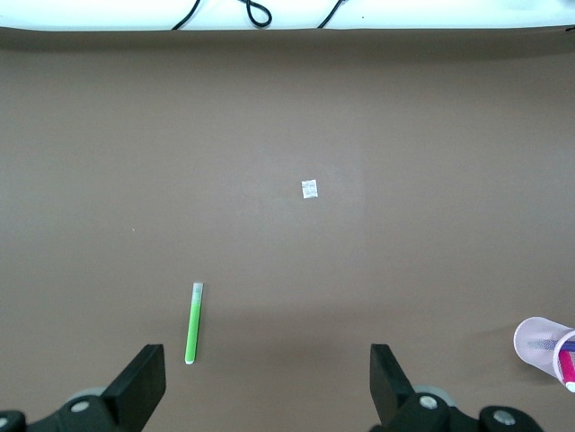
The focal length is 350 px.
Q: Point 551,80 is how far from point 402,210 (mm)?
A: 344 mm
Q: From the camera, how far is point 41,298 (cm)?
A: 57.6 cm
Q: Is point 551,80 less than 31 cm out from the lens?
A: no
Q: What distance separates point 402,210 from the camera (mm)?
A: 588 mm
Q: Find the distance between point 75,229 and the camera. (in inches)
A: 22.8 in
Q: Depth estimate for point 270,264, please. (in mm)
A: 583 mm
